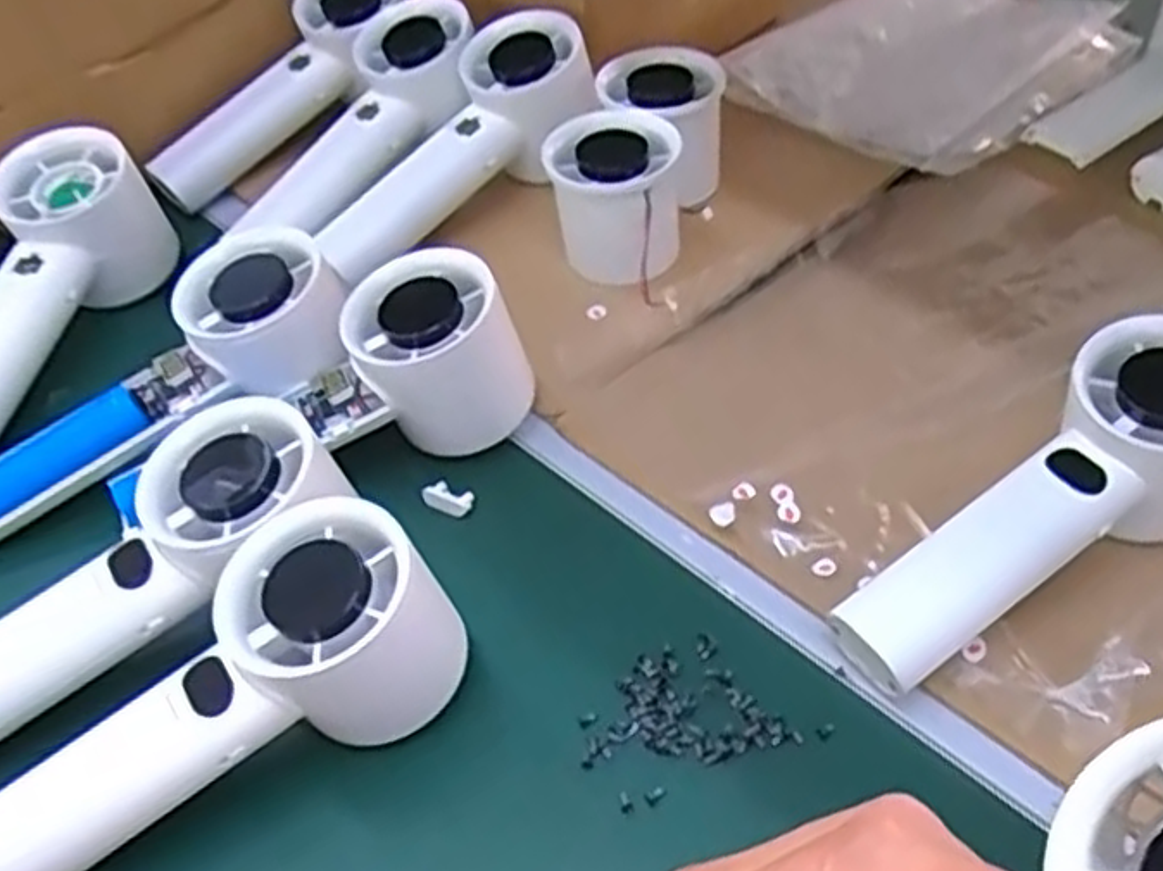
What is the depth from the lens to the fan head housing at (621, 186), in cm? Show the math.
Edge pixels: (612, 109), (612, 286)
True size parallel to the image plane ≈ 7.5 cm
Size in the image = 286 - 109 = 177 px
Focal length ≈ 1070 px
Distance = focal length * true size / size in the image = 1070 * 7.5 / 177 = 45.3 cm
